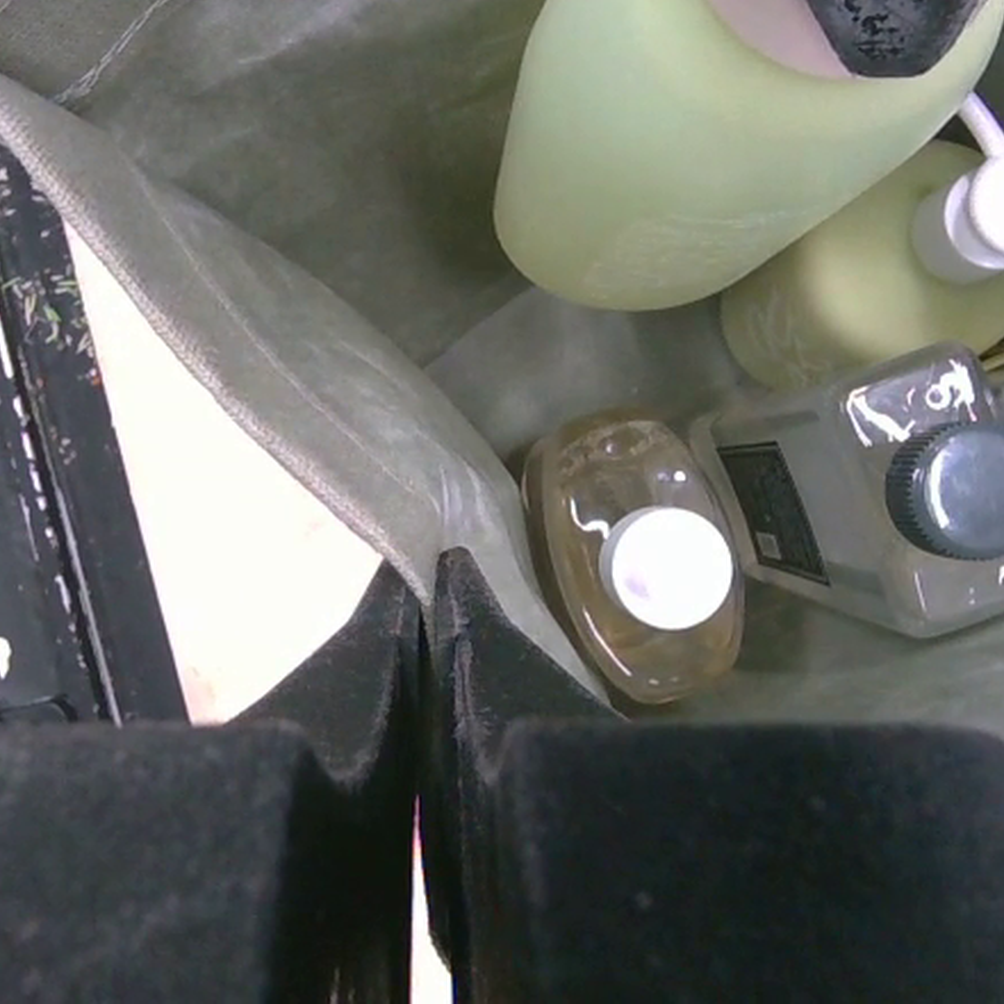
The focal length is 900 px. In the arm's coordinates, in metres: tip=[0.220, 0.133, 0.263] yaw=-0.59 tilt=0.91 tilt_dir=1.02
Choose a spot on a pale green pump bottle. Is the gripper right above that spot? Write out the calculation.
Pale green pump bottle: at (722, 87)
Spot straight below the gripper: (463, 515)
Error right in the picture: about 0.046 m
Error up in the picture: about 0.074 m
Picture right, in the arm's axes = (cos(yaw), sin(yaw)) = (cos(-0.59), sin(-0.59)) = (0.831, -0.556)
Picture up, in the arm's axes = (-sin(yaw), cos(yaw)) = (0.556, 0.831)
Move = error right * picture right + error up * picture up = 0.046 * (0.831, -0.556) + 0.074 * (0.556, 0.831) = (0.079, 0.036) m
Target = tip + move = (0.220, 0.133) + (0.079, 0.036) = (0.299, 0.169) m
Distance to move = sqrt(0.079^2 + 0.036^2) = 0.087 m
Lined up (within 0.02 m)? 0.087 >= 0.02, so no
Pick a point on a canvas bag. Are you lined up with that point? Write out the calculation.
Canvas bag: at (256, 103)
Spot straight below the gripper: (463, 515)
Error right in the picture: about -0.038 m
Error up in the picture: about 0.093 m
Picture right, in the arm's axes = (cos(yaw), sin(yaw)) = (cos(-0.59), sin(-0.59)) = (0.831, -0.556)
Picture up, in the arm's axes = (-sin(yaw), cos(yaw)) = (0.556, 0.831)
Move = error right * picture right + error up * picture up = -0.038 * (0.831, -0.556) + 0.093 * (0.556, 0.831) = (0.020, 0.098) m
Target = tip + move = (0.220, 0.133) + (0.020, 0.098) = (0.240, 0.231) m
Distance to move = sqrt(0.020^2 + 0.098^2) = 0.100 m
Lined up (within 0.02 m)? 0.100 >= 0.02, so no
